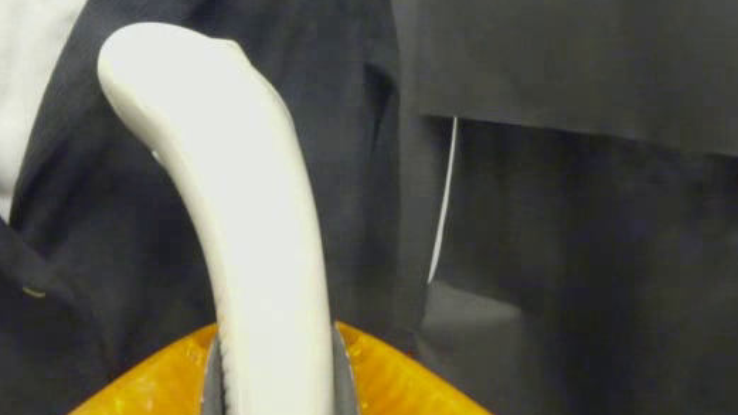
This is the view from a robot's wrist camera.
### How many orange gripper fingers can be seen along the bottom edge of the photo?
There are two.

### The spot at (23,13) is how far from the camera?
about 14.1 centimetres

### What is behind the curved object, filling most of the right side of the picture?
Dark fabric

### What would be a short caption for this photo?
Gripper holding a white device near dark fabric

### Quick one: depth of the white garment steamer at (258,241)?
about 11.5 centimetres

